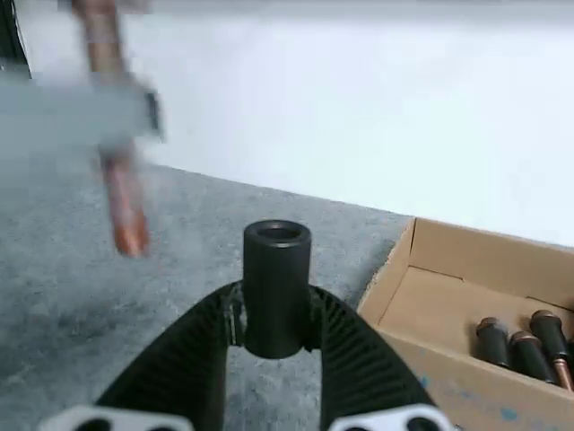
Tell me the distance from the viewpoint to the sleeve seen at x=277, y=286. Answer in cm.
approximately 10.4 centimeters
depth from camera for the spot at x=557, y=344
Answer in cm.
approximately 26.8 centimeters
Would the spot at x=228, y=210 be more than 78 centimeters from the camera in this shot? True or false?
false
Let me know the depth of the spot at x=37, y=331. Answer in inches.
approximately 11.8 inches
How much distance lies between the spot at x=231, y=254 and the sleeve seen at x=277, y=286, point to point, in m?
approximately 0.296 meters
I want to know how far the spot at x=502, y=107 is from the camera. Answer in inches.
approximately 15.2 inches
